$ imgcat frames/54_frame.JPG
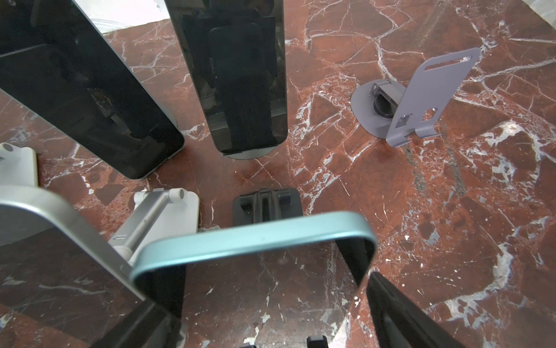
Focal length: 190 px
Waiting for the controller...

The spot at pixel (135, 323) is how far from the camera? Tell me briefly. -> The depth is 0.065 metres.
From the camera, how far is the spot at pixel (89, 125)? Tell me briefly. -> The depth is 0.165 metres.
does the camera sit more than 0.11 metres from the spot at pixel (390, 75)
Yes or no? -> yes
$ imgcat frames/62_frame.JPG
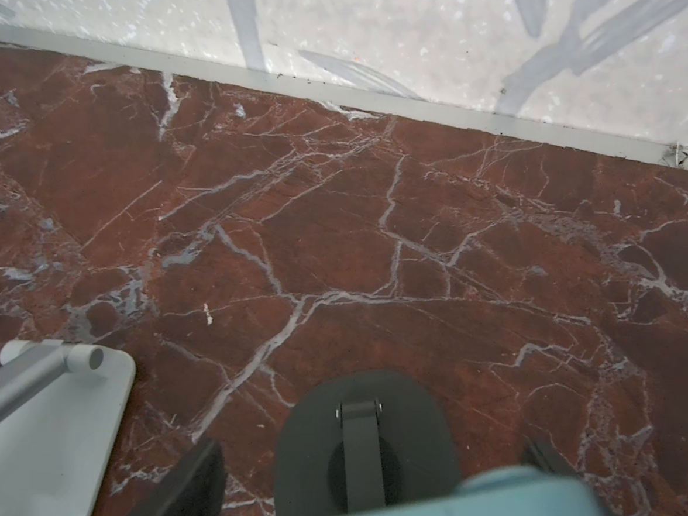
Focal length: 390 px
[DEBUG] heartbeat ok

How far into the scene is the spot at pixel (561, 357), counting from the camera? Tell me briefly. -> The spot at pixel (561, 357) sits about 0.190 metres away.
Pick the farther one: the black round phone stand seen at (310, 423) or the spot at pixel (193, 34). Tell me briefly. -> the spot at pixel (193, 34)
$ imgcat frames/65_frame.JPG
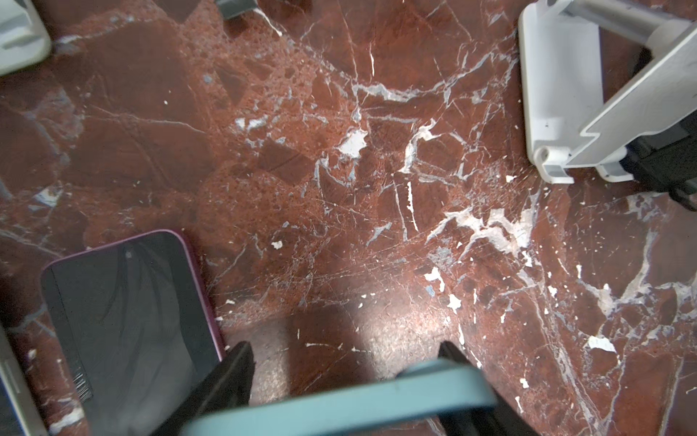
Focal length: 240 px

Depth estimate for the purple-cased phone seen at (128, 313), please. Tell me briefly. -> Approximately 0.132 metres.
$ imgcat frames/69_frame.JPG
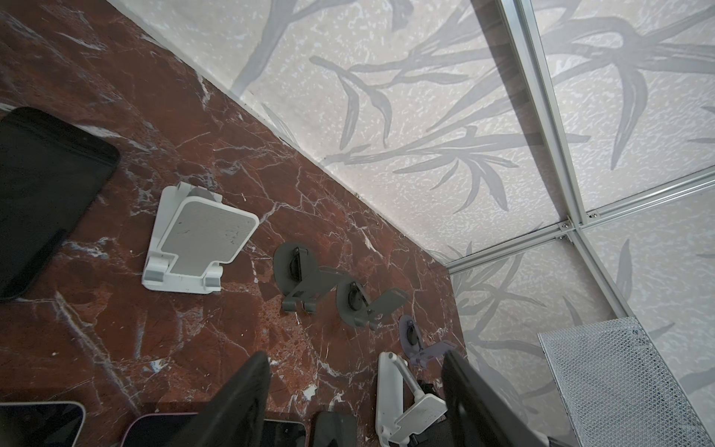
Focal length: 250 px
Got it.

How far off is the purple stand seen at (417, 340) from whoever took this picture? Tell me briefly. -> Close to 0.526 metres.
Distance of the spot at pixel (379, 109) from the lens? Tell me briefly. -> About 0.472 metres from the camera.
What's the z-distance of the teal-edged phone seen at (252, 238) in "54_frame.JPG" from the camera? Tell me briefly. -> Close to 0.051 metres.
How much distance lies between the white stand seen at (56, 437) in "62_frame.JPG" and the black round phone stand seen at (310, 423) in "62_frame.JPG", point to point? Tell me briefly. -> About 0.116 metres, straight-line.
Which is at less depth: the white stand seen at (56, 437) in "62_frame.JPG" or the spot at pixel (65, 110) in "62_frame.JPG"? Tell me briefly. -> The white stand seen at (56, 437) in "62_frame.JPG", by the look of it.
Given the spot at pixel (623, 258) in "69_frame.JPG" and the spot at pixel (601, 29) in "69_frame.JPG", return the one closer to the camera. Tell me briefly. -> The spot at pixel (601, 29) in "69_frame.JPG" is nearer.
